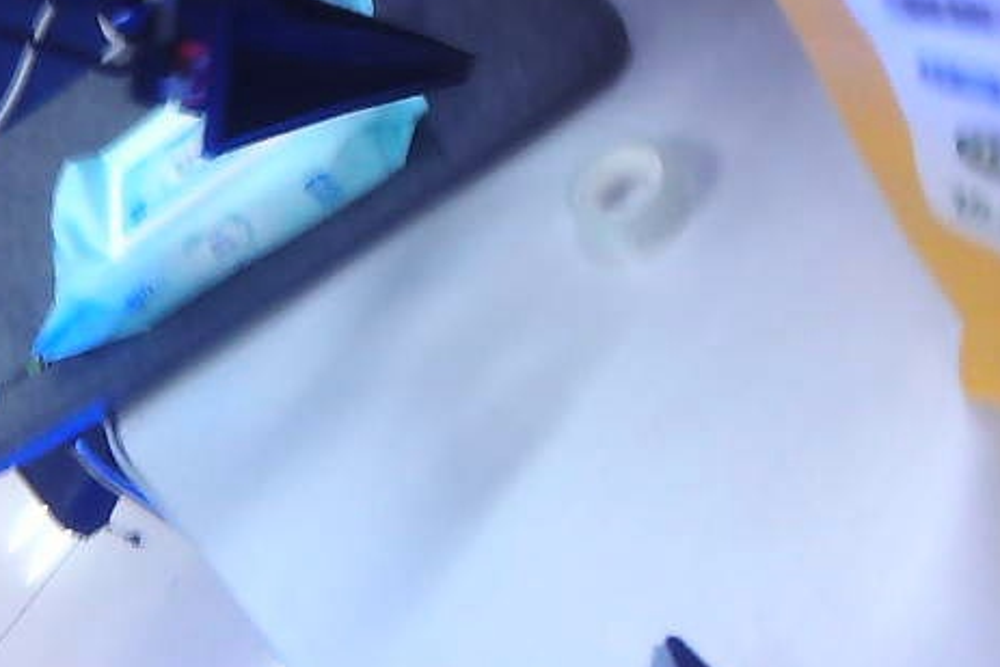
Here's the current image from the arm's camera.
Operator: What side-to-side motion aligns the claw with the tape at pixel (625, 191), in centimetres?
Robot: For the tape at pixel (625, 191): 11.0 cm right.
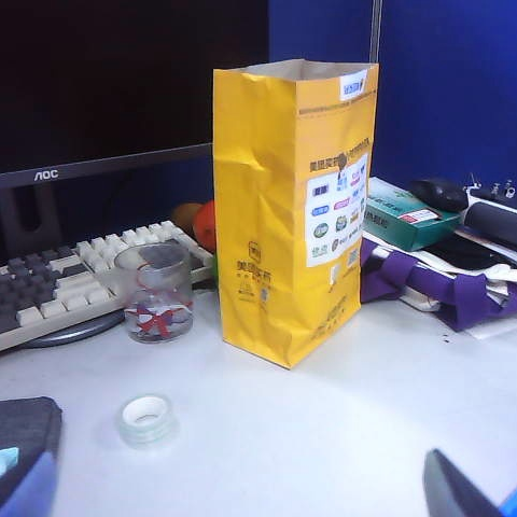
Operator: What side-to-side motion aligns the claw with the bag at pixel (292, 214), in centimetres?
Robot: For the bag at pixel (292, 214): 1.4 cm right.
